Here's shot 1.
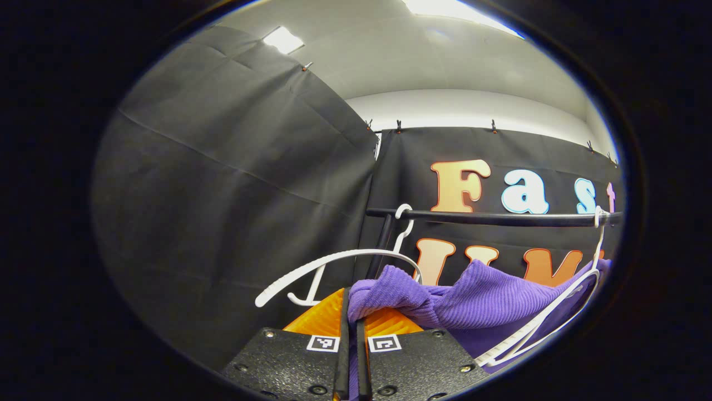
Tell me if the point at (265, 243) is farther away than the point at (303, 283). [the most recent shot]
Nope
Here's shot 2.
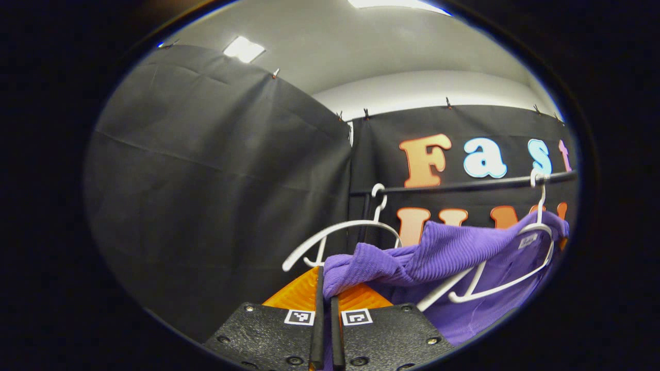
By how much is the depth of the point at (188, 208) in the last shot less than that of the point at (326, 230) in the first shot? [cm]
29.6 centimeters
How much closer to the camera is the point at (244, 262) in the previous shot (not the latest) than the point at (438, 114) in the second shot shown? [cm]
24.8 centimeters
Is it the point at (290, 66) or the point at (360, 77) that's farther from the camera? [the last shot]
The point at (360, 77)
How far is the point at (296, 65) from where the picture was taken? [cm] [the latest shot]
Roughly 151.1 centimeters
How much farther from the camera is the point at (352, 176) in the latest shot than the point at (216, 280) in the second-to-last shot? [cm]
58.5 centimeters
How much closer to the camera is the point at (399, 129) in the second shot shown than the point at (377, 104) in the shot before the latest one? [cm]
120.1 centimeters
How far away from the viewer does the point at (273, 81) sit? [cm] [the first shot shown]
Roughly 44.2 centimeters
